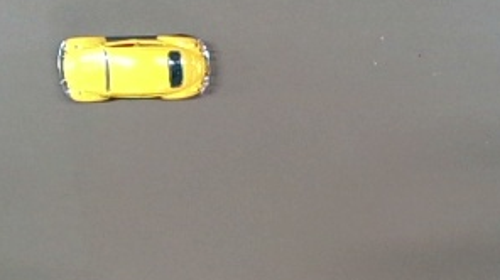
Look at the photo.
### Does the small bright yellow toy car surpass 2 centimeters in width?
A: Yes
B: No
A

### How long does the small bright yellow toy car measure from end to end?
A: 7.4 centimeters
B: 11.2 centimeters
B

